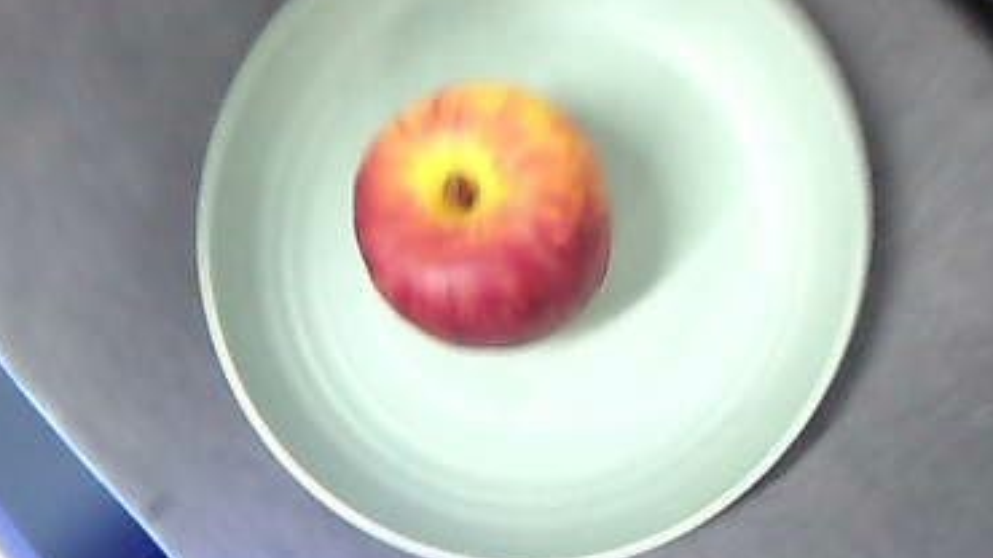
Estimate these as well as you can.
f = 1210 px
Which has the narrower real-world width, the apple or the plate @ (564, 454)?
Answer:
apple
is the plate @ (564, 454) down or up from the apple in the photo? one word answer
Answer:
down
